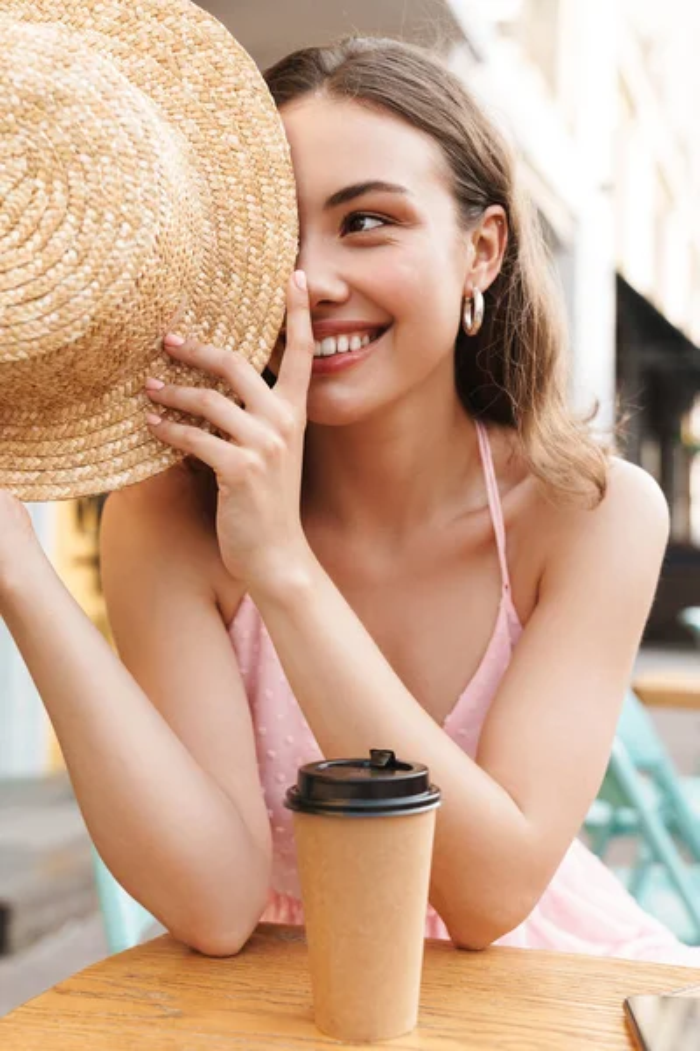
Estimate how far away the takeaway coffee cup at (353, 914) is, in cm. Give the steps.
Opposite edges: (355, 758), (391, 1039)
Actual size: about 20.2 cm
Size in the image = sqrt((391 - 355)^2 + (1039 - 758)^2) = 283 px
Focal length: about 1250 px
Depth = focal length * actual size / size in the image = 1250 * 20.2 / 283 = 89.2 cm
